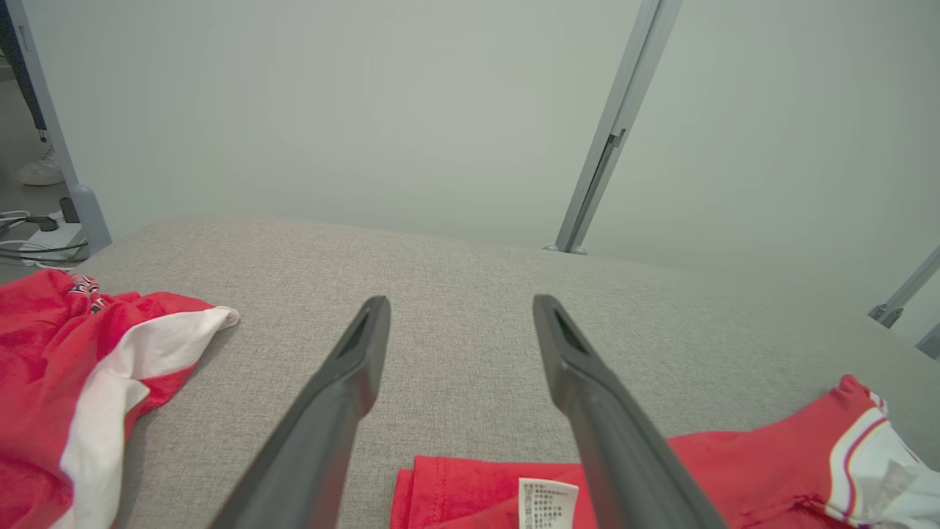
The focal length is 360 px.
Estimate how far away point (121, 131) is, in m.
0.590
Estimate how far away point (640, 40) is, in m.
0.588
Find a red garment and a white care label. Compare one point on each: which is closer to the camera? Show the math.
Red garment: at (99, 351), depth ≈ 18.3 cm
White care label: at (546, 497), depth ≈ 15.2 cm
Depths: 15.2 < 18.3
Answer: white care label
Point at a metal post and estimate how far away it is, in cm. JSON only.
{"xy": [589, 192], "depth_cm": 74.2}
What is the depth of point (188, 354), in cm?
21.2
